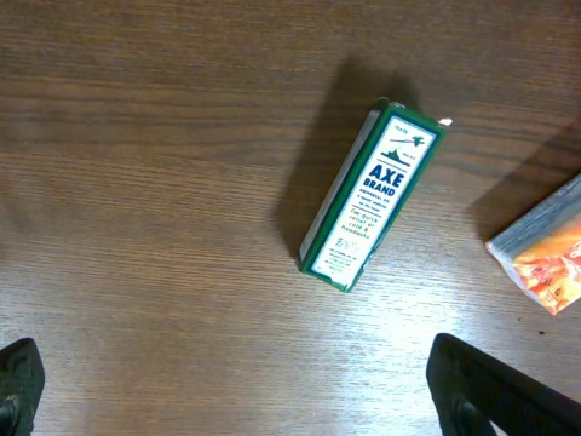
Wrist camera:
Query: How far apart sideways are the gripper tips and the orange carton at (558, 250), and in what direction? Write numbers in words.
Result: Right: seventeen centimetres.
Query: How far apart sideways are the gripper tips and the green-and-white box at (400, 137), and in what direction? Write numbers in words.
Result: Right: seven centimetres.
Query: Is the green-and-white box at (400, 137) beyond where the jaws end up after a 7 centimetres advance along their pointing direction? Answer yes or no.
Result: Yes.
Query: up or down, gripper frame, gripper line to the green-and-white box at (400, 137), how far
Write numbers in words.
Result: Up: three centimetres.
Query: Estimate how much forward motion is left before the fingertips draw even with the orange carton at (558, 250). Write numbers in words.
Result: Ten centimetres.
